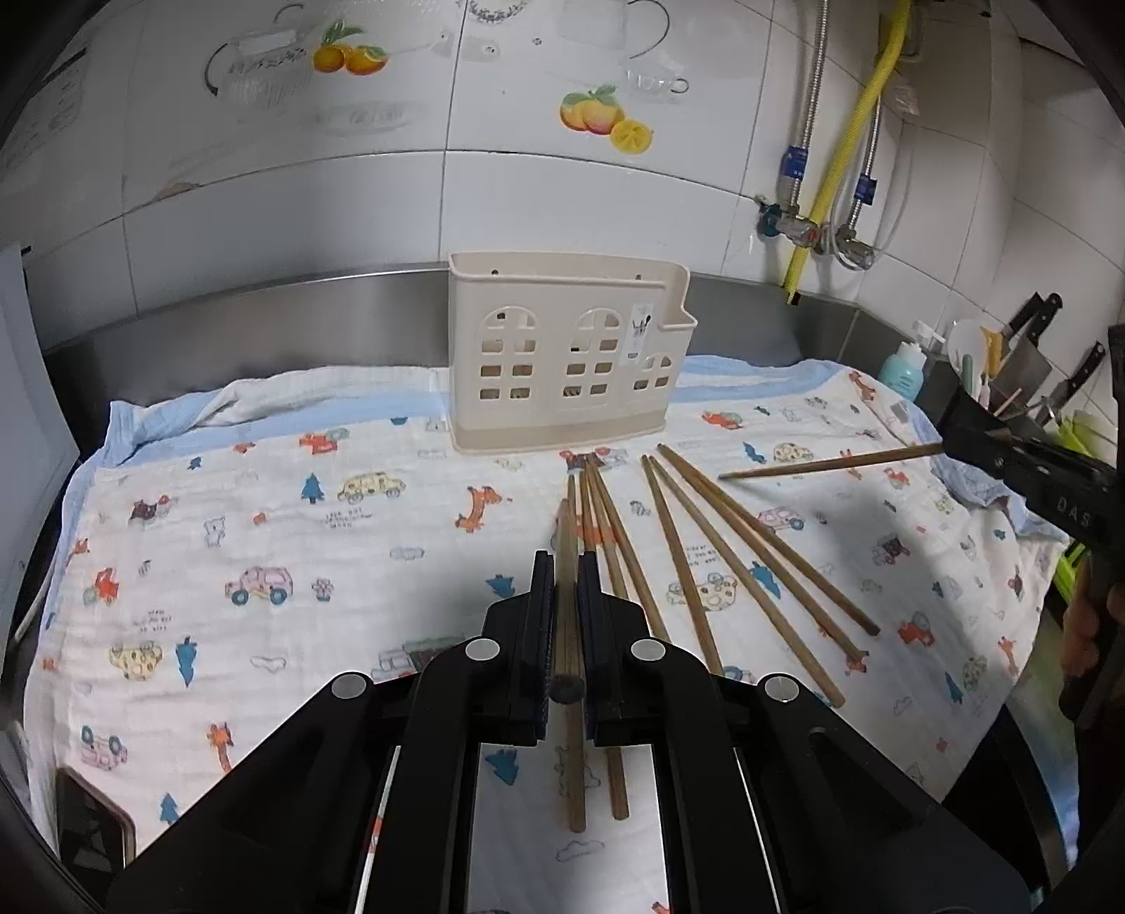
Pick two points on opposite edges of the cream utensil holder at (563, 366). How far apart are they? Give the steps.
Physical size: about 15.4 cm
Edge pixels: (572, 254), (572, 443)
Apparent size = 443 - 254 = 189 px
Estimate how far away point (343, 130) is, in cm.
25.0
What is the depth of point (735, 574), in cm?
27.0
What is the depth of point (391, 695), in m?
0.067
